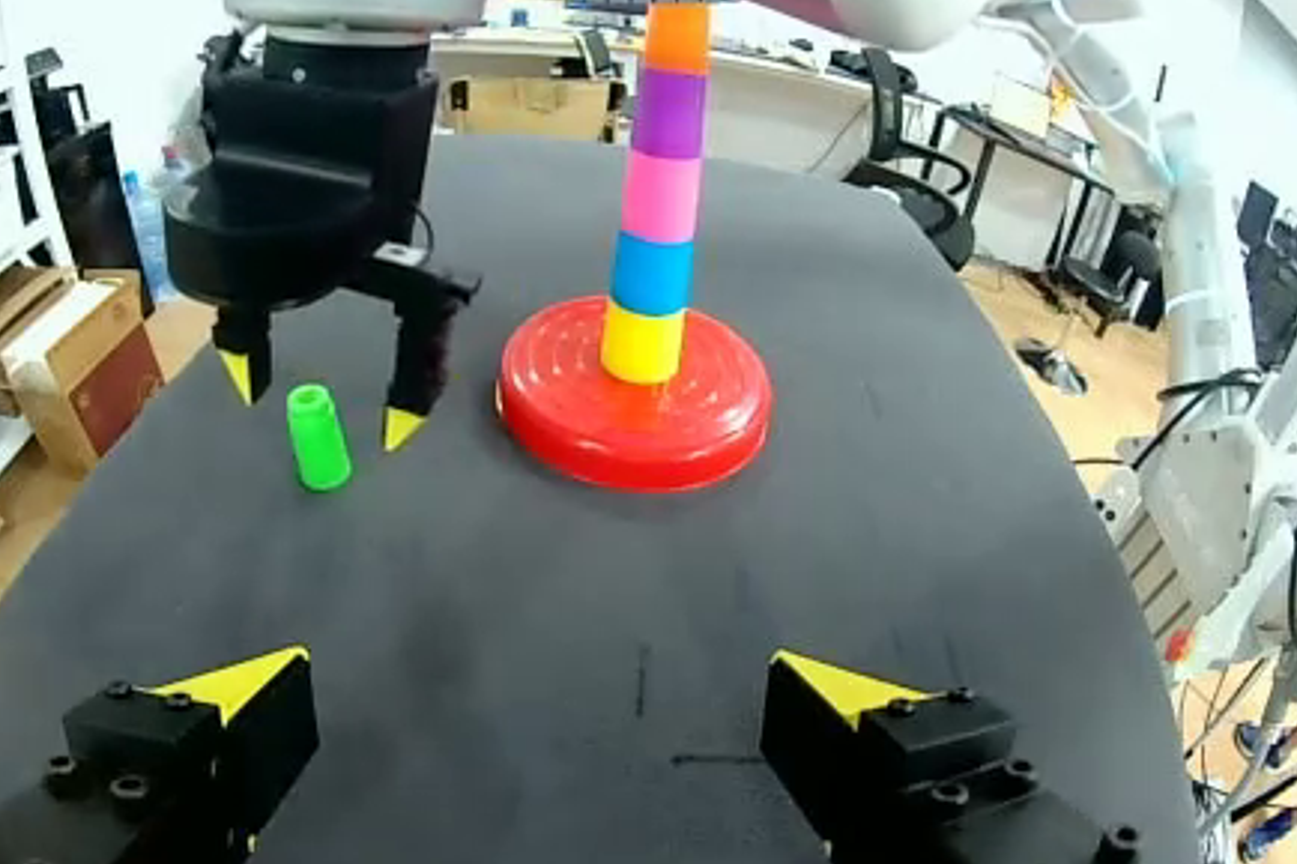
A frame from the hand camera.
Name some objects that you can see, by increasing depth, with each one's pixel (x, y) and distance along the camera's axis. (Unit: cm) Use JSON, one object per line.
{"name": "colorful stacked cup tower", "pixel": [652, 270], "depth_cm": 28.2}
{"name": "green plastic cup", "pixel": [321, 455], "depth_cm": 31.5}
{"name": "red round base", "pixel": [697, 429], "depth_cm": 34.1}
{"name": "cardboard box", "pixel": [82, 366], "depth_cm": 117.7}
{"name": "black office chair", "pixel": [939, 216], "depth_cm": 157.6}
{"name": "cardboard box", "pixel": [479, 106], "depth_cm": 185.0}
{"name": "black desk", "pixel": [993, 136], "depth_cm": 186.9}

